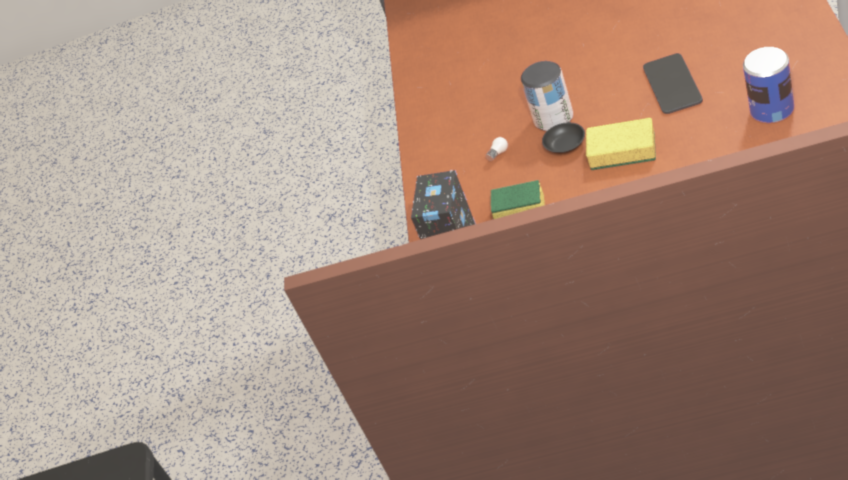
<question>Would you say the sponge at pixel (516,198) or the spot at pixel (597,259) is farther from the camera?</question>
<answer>The sponge at pixel (516,198).</answer>
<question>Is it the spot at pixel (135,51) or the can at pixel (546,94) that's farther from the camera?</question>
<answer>The spot at pixel (135,51).</answer>
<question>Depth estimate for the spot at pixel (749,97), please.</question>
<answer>2.12 m.</answer>
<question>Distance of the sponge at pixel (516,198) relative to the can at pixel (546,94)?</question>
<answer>0.22 m.</answer>
